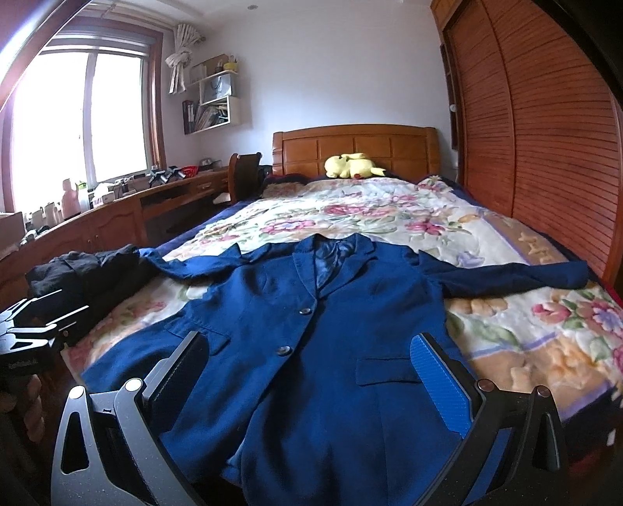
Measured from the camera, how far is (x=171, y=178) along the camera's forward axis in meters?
1.509

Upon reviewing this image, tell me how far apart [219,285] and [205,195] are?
1.460 metres

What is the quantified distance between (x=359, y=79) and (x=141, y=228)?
6.382 feet

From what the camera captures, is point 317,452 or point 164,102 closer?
point 317,452

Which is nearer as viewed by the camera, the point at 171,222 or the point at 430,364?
the point at 430,364

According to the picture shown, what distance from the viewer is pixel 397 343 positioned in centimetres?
27.9

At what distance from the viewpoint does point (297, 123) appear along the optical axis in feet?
5.971

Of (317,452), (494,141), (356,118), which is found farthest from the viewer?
(356,118)

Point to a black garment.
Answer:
[78,272]

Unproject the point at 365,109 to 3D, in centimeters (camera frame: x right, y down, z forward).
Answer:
(45.0, -127.3, 165.4)

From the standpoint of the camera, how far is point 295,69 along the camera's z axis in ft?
5.212

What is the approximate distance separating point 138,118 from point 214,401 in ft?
7.099

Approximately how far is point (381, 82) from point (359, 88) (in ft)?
0.644

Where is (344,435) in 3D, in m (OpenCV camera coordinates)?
(0.030, 0.152, 0.176)

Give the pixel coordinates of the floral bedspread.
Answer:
(370, 210)

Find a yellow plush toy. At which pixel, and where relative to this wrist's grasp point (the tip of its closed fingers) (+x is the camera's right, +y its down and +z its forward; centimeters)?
[352, 165], offset (29.9, -75.0, 149.9)

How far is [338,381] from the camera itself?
242 millimetres

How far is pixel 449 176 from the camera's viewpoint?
1.723m

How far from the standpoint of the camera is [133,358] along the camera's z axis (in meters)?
0.253

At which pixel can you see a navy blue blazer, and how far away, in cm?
(319, 334), 32.5 cm

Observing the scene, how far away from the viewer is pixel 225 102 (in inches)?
66.16
